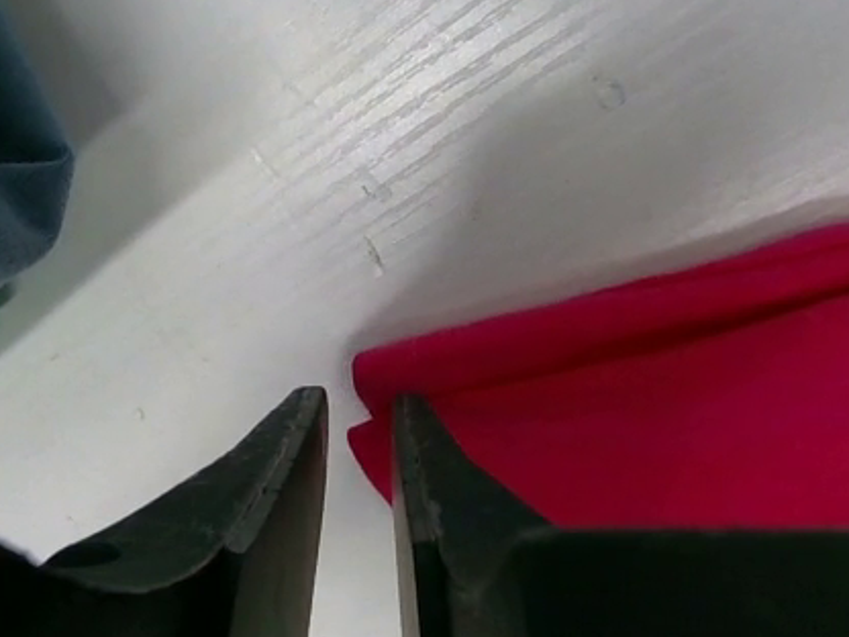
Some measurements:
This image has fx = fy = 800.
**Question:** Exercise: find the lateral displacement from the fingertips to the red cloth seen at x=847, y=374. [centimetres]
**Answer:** right by 8.5 cm

